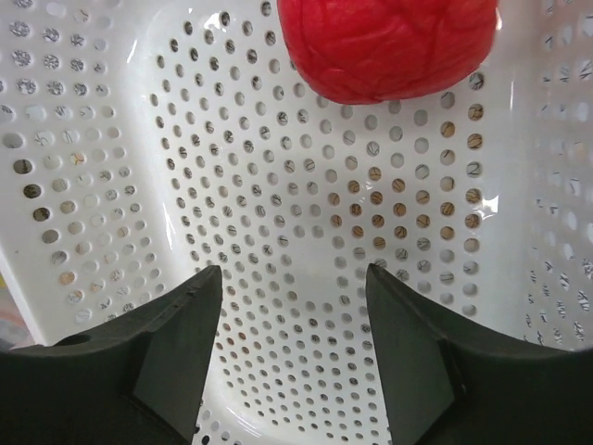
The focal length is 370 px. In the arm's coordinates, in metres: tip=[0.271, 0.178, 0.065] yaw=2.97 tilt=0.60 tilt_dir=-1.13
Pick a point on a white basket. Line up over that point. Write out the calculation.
White basket: at (476, 213)
Where the gripper would land: (328, 229)
Gap right in the image: about 0.068 m
Gap up in the image: about 0.018 m
Image right, in the arm's axes = (cos(yaw), sin(yaw)) = (cos(2.97), sin(2.97)) = (-0.985, 0.171)
Image up, in the arm's axes = (-sin(yaw), cos(yaw)) = (-0.171, -0.985)
Move = gap right * image right + gap up * image up = 0.068 * (-0.985, 0.171) + 0.018 * (-0.171, -0.985) = (-0.070, -0.006) m
New position = tip + move = (0.271, 0.178) + (-0.070, -0.006) = (0.201, 0.172) m
Length of the move = sqrt((-0.070)^2 + (-0.006)^2) = 0.070 m
Lined up already (within 0.02 m)? 0.070 >= 0.02, so no
